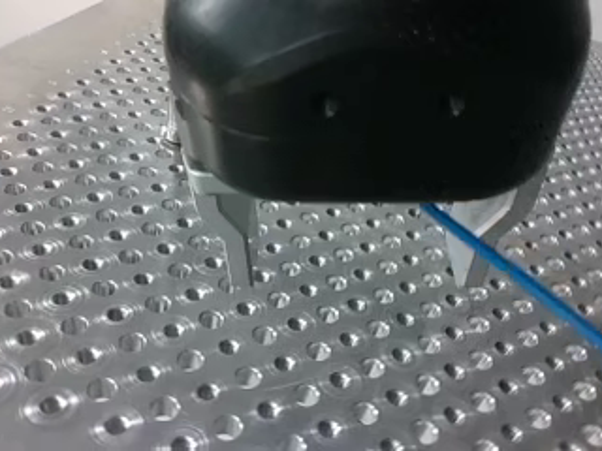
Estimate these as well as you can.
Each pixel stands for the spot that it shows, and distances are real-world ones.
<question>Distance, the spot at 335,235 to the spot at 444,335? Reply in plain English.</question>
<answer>The estimated distance from the spot at 444,335 to the spot at 335,235 is 6.8 centimeters.</answer>
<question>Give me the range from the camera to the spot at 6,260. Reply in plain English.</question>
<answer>From the lens, the spot at 6,260 is about 21.1 centimeters away.</answer>
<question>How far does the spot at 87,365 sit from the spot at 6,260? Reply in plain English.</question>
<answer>distance from the spot at 6,260 to the spot at 87,365 is roughly 6.0 centimeters</answer>
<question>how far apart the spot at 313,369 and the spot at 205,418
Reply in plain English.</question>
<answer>As the crow flies, the spot at 313,369 to the spot at 205,418 is 4.1 centimeters.</answer>
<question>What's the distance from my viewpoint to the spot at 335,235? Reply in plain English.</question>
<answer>The distance between the lens and the spot at 335,235 is 26.1 centimeters.</answer>
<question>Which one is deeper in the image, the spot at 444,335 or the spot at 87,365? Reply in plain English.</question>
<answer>In this photo, of the spot at 87,365 and the spot at 444,335, the more distant one is the spot at 444,335.</answer>
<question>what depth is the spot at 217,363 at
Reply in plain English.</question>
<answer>The spot at 217,363 has a depth from the camera of 19.0 centimeters.</answer>
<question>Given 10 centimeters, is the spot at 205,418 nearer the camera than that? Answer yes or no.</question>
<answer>No.</answer>
